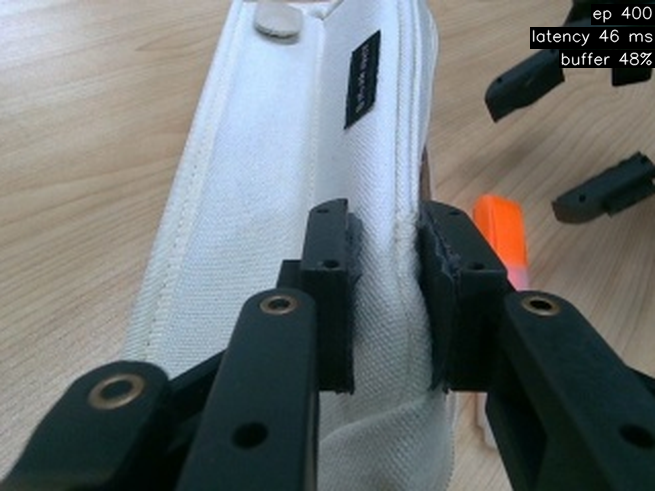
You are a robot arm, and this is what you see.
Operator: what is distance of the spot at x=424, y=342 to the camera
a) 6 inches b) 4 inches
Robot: b
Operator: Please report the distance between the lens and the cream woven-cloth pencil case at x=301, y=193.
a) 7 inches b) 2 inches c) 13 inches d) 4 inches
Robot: a
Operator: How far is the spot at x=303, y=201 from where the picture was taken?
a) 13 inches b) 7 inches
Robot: b
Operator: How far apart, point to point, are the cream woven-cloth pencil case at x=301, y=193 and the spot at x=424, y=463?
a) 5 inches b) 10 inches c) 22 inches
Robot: a
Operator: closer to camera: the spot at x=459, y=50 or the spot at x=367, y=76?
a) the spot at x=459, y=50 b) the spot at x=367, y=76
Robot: b
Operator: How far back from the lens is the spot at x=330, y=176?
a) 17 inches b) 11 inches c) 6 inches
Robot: c
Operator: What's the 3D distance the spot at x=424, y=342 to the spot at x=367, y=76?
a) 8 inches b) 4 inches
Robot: b
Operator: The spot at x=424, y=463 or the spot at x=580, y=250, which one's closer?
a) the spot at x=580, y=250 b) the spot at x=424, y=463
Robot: b
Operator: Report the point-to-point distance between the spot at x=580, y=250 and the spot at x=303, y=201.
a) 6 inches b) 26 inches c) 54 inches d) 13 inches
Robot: a
